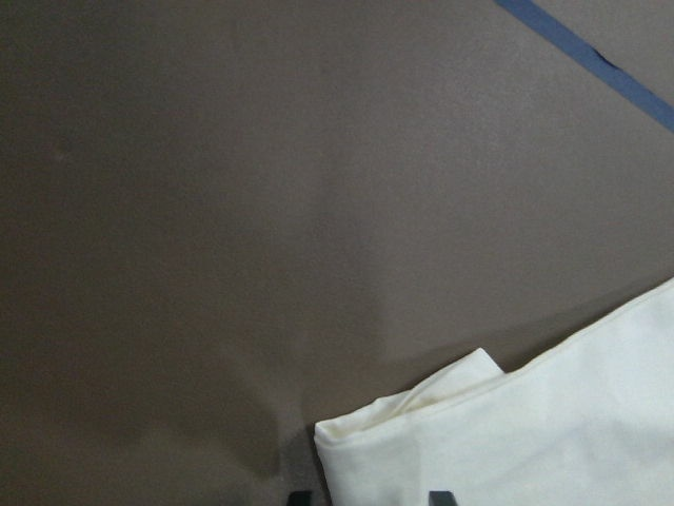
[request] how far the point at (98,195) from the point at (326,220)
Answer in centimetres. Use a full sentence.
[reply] distance from the point at (98,195) to the point at (326,220) is roughly 7.5 cm
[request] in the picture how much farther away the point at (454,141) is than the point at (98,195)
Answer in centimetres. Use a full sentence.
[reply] The camera's distance to the point at (454,141) is greater than its distance to the point at (98,195) by 3.2 cm.
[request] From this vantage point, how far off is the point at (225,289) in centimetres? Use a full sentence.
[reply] From where the picture was taken, the point at (225,289) is about 16.5 cm away.
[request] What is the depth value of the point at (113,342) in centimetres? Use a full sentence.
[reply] The z-distance from the camera to the point at (113,342) is 15.6 cm.
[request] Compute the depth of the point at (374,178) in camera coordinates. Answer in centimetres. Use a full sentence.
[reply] From where the picture was taken, the point at (374,178) is about 17.9 cm away.
